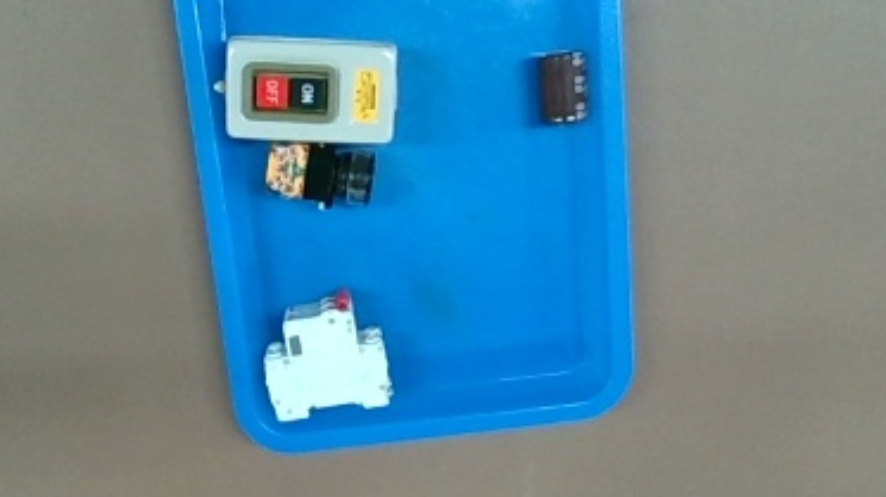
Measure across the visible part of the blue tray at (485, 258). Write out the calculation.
True size ~ 26.0 cm
Edges: (202, 195), (623, 148)
Size in the image = sqrt((623 - 202)**2 + (195 - 148)**2) = 424 px
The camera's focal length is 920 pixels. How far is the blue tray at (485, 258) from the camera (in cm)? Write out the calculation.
Distance = focal length * true size / size in the image = 920 * 26.0 / 424 = 56.4 cm
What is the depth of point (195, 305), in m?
0.613
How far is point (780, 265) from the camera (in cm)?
62.0
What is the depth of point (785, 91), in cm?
59.0
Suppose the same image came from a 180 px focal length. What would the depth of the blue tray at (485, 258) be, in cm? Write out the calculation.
Distance = focal length * true size / size in the image = 180 * 26.0 / 424 = 11.0 cm
